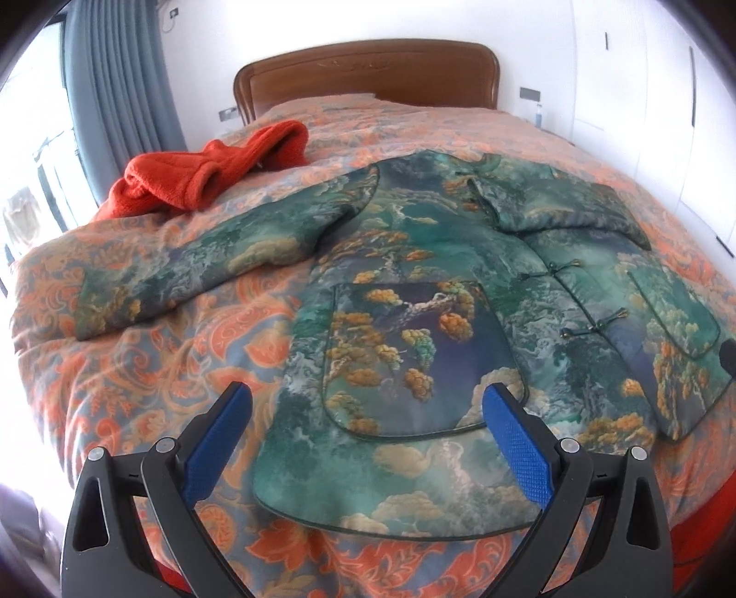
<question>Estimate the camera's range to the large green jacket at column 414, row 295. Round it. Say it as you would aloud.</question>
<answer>twenty-two centimetres</answer>
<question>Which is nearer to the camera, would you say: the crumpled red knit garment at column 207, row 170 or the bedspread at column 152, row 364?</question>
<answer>the bedspread</answer>
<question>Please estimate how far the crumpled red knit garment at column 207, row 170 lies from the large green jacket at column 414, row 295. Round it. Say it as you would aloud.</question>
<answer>forty-nine centimetres</answer>
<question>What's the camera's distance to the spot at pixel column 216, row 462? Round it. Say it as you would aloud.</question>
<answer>seven centimetres</answer>
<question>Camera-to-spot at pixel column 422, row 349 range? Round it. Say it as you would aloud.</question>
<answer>eighteen centimetres</answer>
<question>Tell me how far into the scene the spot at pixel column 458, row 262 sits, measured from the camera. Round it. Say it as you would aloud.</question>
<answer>twenty-four centimetres</answer>
